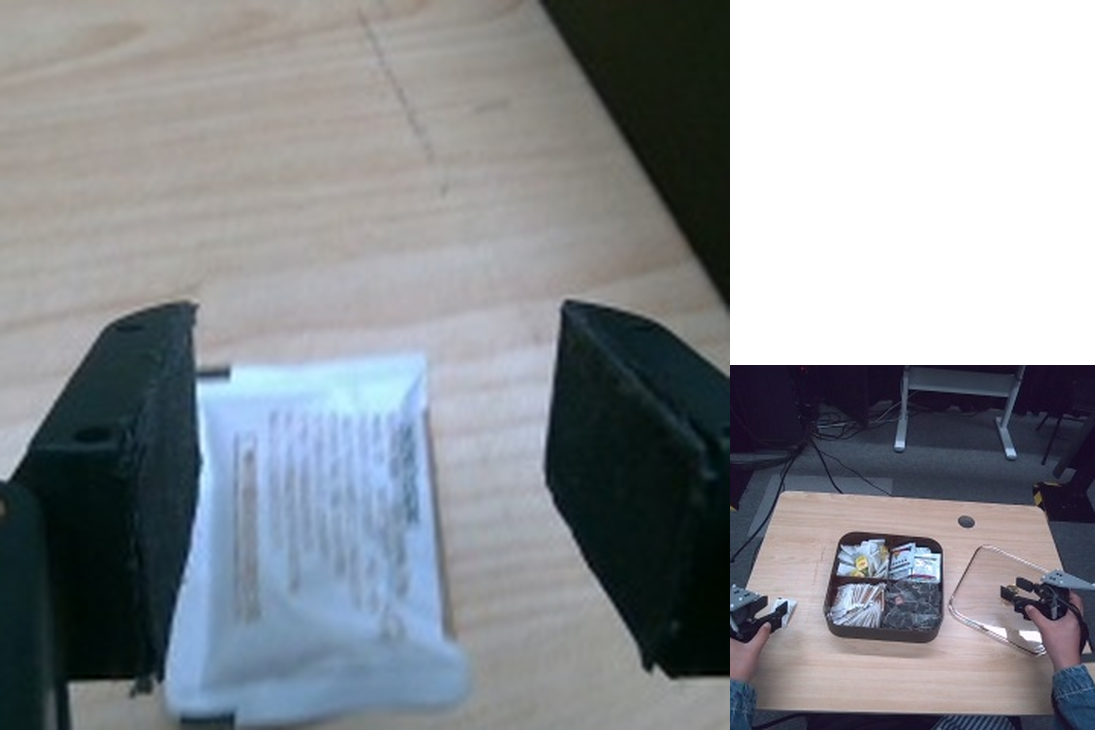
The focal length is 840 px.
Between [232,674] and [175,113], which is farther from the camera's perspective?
[175,113]

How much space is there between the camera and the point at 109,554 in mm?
76

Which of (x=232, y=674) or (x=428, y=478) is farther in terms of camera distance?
(x=428, y=478)

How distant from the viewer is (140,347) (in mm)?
96

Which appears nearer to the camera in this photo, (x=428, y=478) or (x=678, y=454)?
(x=678, y=454)

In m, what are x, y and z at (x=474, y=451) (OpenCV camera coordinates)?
(0.021, 0.017, 0.165)

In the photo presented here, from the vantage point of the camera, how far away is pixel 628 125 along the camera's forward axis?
0.220 meters

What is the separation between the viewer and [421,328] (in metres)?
0.181

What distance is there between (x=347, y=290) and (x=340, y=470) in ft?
0.156

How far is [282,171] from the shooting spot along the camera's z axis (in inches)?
8.01

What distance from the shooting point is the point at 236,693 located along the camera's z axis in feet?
0.430

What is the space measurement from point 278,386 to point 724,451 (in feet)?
0.330

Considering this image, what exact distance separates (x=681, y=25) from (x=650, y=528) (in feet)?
0.492

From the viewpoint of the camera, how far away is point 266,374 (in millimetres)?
165

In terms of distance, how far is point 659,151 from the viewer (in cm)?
21.0

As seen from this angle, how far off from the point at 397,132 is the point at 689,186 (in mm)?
71

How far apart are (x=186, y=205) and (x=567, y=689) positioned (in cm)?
13.0

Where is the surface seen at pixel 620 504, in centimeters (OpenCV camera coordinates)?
(2.8, 1.5, 9.2)

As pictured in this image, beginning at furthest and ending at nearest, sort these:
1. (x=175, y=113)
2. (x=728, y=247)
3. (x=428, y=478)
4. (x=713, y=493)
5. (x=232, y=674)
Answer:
(x=175, y=113)
(x=728, y=247)
(x=428, y=478)
(x=232, y=674)
(x=713, y=493)

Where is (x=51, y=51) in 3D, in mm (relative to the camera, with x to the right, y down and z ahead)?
(-83, -83, 220)

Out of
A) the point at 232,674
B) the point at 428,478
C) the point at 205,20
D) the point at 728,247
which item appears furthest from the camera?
the point at 205,20

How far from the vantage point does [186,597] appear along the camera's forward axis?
5.50 inches

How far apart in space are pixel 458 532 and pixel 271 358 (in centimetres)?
5.2
